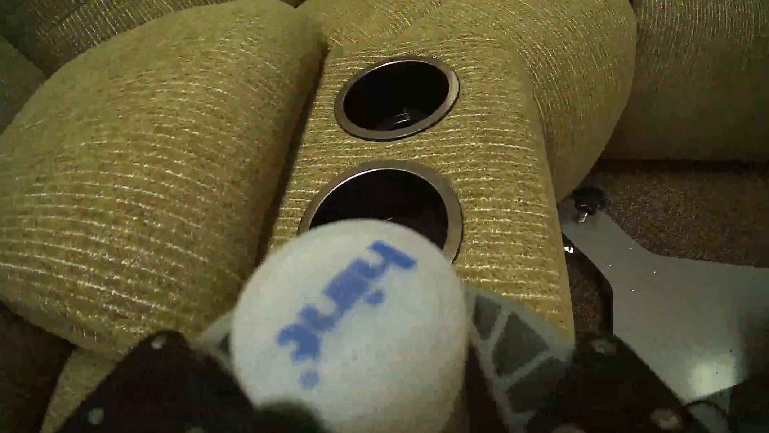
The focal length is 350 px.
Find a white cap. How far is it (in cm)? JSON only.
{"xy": [352, 320], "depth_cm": 7.5}
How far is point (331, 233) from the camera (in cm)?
9.3
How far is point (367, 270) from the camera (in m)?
0.083
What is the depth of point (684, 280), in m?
0.550
